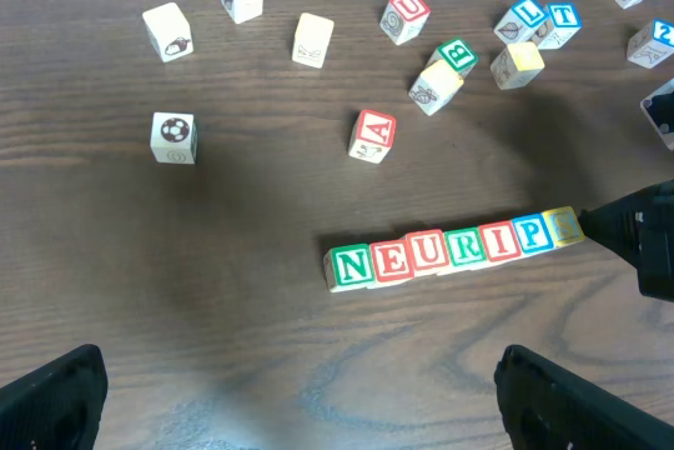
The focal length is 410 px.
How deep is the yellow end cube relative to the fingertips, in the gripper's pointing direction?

224 millimeters.

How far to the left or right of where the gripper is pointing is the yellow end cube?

It's 218 millimeters right.

